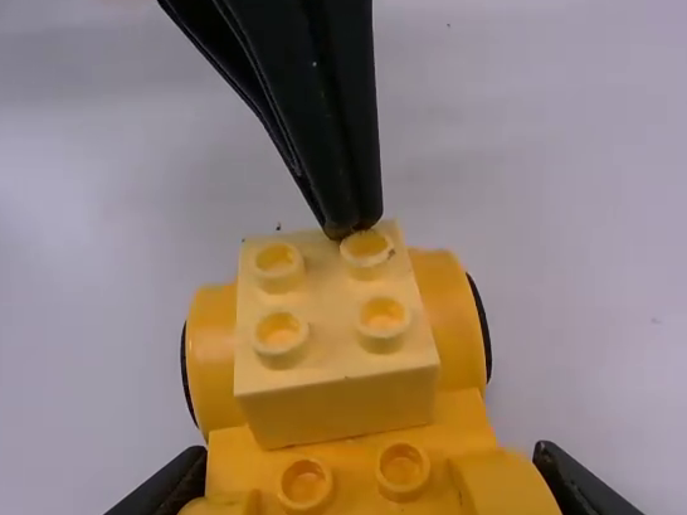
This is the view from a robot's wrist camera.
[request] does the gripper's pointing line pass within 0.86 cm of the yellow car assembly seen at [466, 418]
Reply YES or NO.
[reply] NO
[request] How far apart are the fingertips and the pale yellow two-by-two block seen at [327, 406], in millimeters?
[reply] 23
